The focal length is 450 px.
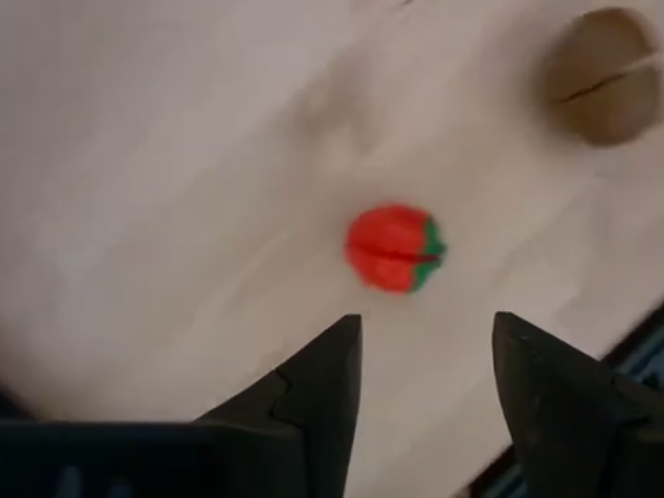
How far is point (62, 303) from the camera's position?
0.223 m

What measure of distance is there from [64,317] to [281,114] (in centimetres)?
14.2

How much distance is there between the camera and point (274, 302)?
0.232 m

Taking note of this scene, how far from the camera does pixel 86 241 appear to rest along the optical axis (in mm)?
221

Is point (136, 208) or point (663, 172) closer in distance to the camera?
point (136, 208)

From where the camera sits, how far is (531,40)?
0.226 metres

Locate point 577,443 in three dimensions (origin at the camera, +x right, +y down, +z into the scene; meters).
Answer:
(0.038, 0.030, 0.065)

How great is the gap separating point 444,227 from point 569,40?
0.359 ft

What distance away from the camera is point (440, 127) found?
0.228m

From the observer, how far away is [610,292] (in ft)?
0.817

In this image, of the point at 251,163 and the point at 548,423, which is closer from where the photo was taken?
the point at 548,423

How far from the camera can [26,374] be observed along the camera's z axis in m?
0.226

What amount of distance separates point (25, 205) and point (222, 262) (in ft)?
0.294

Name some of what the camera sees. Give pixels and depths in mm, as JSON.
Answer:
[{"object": "green cap", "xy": [432, 241], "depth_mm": 194}]

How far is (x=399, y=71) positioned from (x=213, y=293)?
0.475ft

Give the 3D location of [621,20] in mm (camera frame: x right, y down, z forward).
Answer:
(133, -106, 194)

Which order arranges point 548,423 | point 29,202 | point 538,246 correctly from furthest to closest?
1. point 538,246
2. point 29,202
3. point 548,423

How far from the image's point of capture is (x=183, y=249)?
0.225 meters
